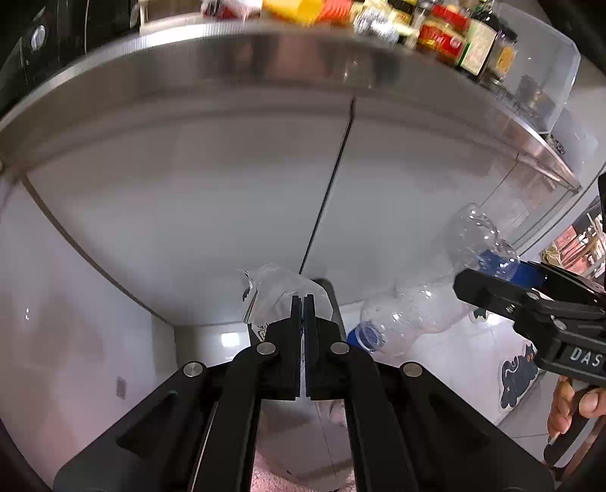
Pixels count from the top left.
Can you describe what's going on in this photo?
A black gripper in the foreground points toward a bin with a clear liner, down by some pale, glossy cabinets. On the right, another gripper marked DA8S, with a hand on its handle, is by a clear plastic bottle with blue on it. Jars and other items sit along the counter at the top.

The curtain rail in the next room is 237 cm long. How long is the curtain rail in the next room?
The curtain rail in the next room is 237 cm long.

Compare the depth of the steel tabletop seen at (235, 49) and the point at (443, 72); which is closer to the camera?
the steel tabletop seen at (235, 49)

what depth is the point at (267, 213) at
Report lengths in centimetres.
around 28.0 centimeters

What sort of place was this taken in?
It looks like a kitchen, with a metal-edged counter above pale, glossy cabinets and a light tiled floor.

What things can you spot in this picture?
I can see clear plastic bottles, a bin with a plastic liner, jars, a clear plastic container, a metal-edged counter, pale cabinet doors, black grippers and part of a hand.

